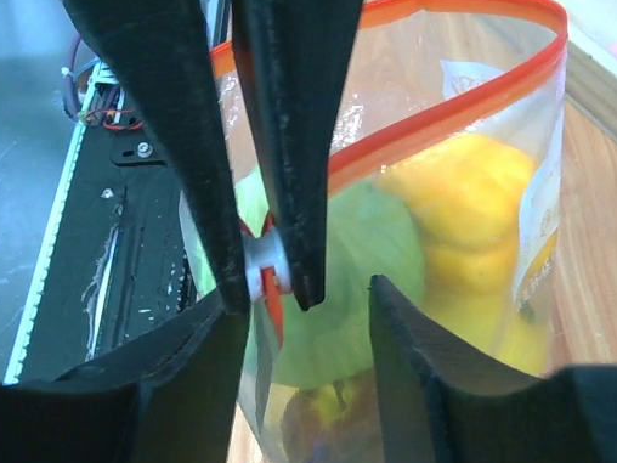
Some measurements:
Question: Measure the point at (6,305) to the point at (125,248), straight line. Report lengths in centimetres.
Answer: 10.3 centimetres

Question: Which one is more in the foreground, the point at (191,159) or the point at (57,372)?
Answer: the point at (191,159)

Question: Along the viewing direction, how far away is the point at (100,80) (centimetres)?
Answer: 50.1 centimetres

